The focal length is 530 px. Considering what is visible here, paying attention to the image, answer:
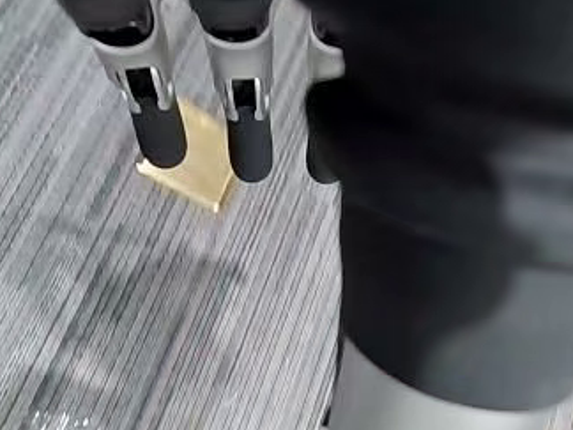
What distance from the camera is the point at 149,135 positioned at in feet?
0.598

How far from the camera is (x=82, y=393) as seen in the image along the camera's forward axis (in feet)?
1.965

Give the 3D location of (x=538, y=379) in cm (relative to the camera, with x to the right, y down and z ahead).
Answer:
(3.4, 2.2, 6.8)

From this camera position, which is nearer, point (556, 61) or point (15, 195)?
point (556, 61)

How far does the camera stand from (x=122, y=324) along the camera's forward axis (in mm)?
635

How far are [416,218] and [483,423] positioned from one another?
0.035 meters

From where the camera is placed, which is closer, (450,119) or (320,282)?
(450,119)

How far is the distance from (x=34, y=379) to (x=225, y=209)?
30.7 centimetres

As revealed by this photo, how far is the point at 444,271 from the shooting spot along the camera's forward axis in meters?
0.063

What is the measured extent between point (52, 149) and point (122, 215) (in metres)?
0.108

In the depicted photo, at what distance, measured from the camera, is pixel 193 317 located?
666 millimetres

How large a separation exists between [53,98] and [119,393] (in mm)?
364

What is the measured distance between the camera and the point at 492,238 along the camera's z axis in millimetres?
58

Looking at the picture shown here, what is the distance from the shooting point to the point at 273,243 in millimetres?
736

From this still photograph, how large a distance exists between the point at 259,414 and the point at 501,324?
2.082ft

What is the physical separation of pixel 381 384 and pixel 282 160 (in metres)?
0.702

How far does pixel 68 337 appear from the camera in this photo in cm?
61.1

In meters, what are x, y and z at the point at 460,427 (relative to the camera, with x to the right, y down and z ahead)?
(0.026, 0.031, 0.073)

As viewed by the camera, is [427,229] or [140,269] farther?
[140,269]

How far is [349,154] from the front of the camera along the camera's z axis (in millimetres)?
64

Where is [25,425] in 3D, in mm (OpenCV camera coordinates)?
(-287, 231, 573)
